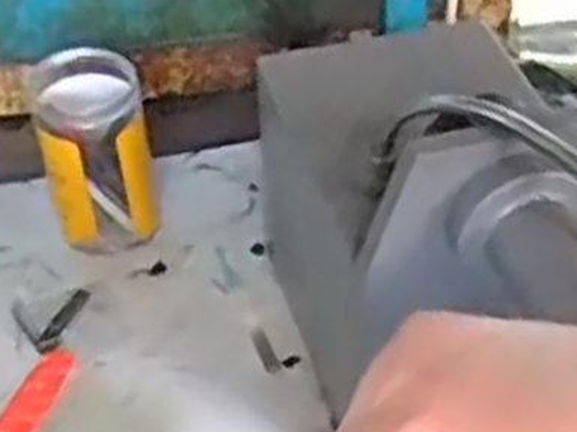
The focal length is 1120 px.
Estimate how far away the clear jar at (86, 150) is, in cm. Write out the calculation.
Edge pixels: (76, 47), (109, 253)
Actual size ≈ 17.7 cm
Apparent size = √((109 − 76)² + (253 − 47)²) = 209 px
Distance from the camera = focal length × actual size ÷ apparent size = 1120 × 17.7 ÷ 209 = 94.9 cm
